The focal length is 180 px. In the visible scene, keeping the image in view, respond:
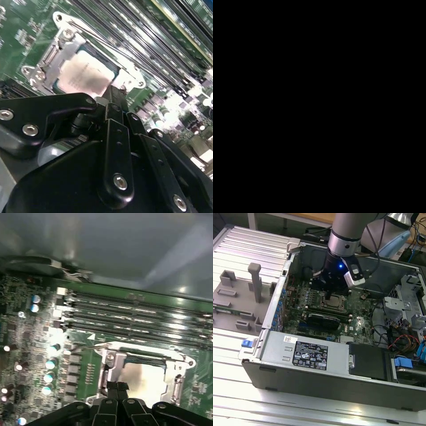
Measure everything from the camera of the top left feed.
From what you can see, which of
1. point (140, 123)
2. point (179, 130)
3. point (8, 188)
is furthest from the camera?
point (179, 130)

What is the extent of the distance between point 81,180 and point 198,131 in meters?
0.188

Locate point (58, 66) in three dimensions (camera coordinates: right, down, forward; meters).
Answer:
(-0.043, -0.036, 0.156)

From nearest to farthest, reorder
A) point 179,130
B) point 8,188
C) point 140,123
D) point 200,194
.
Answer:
point 8,188
point 200,194
point 140,123
point 179,130

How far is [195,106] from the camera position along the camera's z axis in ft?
0.638

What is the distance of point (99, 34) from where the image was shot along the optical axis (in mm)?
150

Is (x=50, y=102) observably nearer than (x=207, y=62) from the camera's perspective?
Yes

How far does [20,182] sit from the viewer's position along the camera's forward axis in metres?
0.057

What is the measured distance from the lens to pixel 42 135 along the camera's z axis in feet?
0.241

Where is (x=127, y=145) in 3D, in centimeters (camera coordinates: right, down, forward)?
(1.1, 2.0, 8.9)

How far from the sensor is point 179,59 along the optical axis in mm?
166

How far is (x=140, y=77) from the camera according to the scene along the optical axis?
17.3 centimetres

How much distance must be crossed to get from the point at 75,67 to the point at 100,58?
2.4 cm

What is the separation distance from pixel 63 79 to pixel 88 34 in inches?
1.81

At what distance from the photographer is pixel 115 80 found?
0.166 m

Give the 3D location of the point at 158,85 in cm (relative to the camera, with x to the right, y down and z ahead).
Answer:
(5.3, -2.2, 17.9)

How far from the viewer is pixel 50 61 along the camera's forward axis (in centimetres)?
15.5

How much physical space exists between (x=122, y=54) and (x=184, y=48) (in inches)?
2.24

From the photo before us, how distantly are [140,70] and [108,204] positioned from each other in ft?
0.433

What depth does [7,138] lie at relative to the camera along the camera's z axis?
0.067m

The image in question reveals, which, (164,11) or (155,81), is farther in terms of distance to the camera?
(155,81)

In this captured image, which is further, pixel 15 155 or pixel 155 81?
pixel 155 81

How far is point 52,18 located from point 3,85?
7.3cm
